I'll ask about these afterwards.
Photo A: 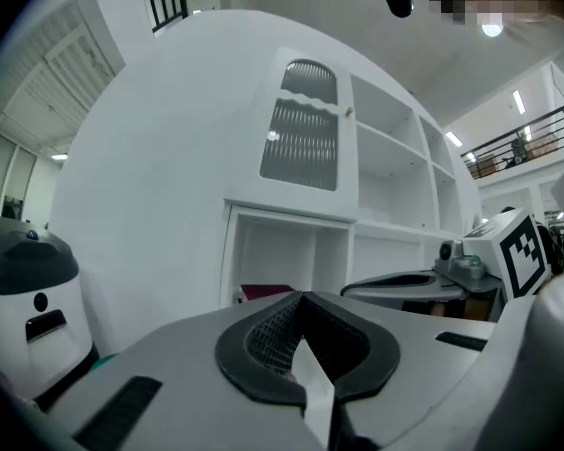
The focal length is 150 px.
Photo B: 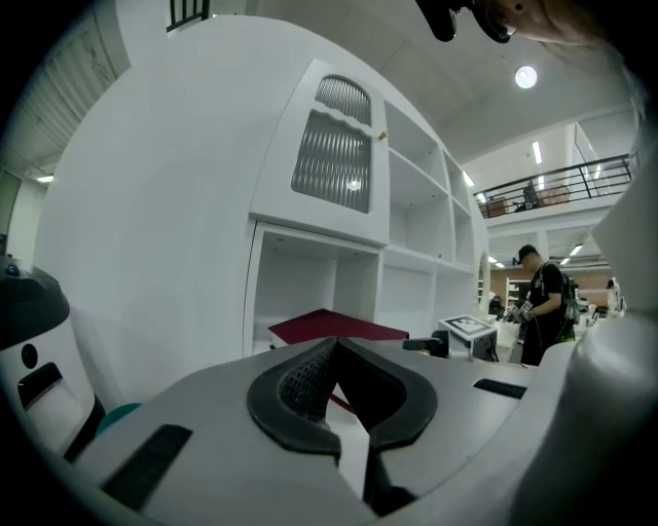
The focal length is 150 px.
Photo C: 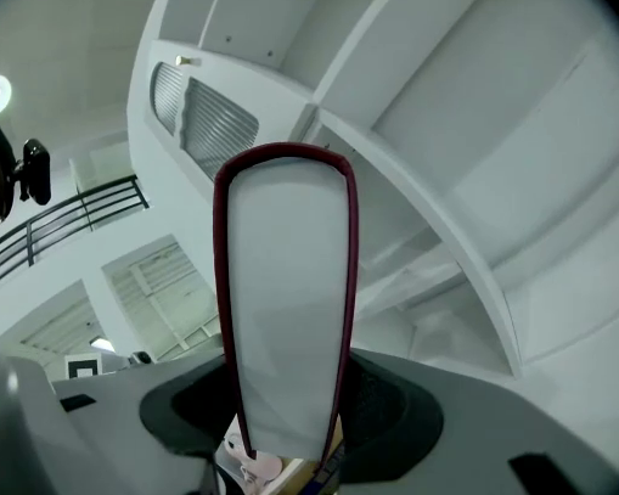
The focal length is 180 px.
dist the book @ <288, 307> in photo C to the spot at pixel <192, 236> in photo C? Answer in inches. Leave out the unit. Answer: 59.2
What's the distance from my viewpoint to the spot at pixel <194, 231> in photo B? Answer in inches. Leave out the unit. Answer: 9.2
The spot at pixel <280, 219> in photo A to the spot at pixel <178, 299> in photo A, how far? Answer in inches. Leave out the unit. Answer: 20.0
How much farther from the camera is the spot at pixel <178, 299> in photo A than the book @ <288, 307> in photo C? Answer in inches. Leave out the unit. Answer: 16.5
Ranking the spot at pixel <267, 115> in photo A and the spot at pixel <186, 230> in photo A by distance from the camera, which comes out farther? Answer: spot at pixel <186, 230> in photo A
